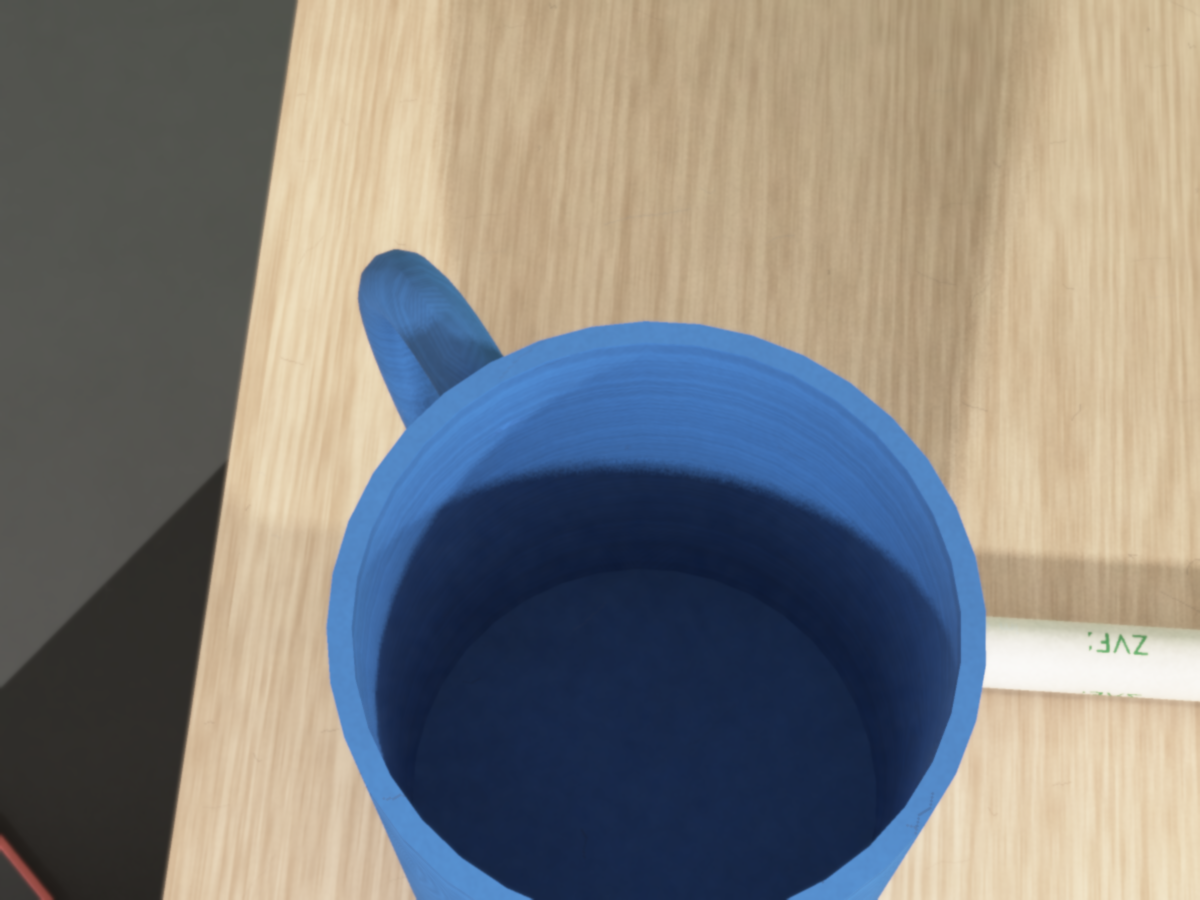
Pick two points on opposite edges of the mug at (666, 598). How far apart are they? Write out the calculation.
Actual size ~ 7.8 cm
Endpoints: (334, 567), (985, 629)
Size in the image = sqrt((985 - 334)**2 + (629 - 567)**2) = 654 px
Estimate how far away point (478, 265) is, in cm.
37.7
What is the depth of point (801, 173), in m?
0.383
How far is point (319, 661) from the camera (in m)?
0.350
